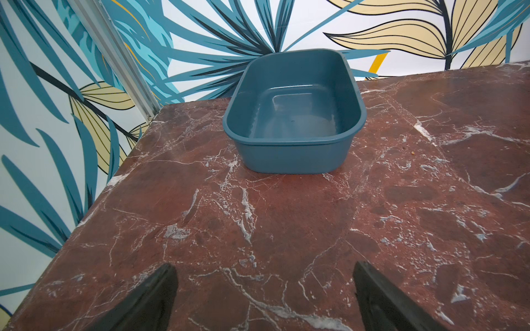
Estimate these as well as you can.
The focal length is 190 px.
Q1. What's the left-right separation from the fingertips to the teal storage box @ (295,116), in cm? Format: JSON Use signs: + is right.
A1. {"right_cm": 5.5}

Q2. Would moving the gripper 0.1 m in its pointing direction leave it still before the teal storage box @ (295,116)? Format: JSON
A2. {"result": true}

